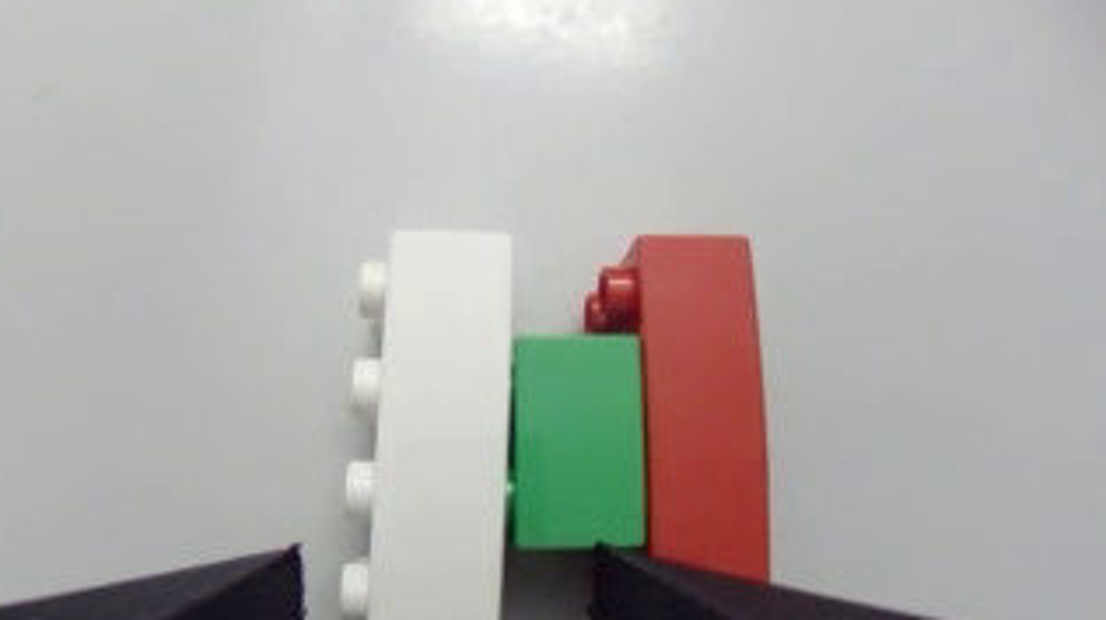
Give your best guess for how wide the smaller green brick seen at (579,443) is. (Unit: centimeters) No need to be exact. 2 cm
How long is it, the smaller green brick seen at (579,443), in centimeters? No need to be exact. 3 cm
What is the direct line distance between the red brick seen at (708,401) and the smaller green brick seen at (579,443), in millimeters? 20 mm
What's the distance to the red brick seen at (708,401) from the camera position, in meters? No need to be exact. 0.11 m
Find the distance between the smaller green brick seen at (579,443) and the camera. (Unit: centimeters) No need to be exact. 11 cm
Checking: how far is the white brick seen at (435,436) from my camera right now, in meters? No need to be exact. 0.11 m
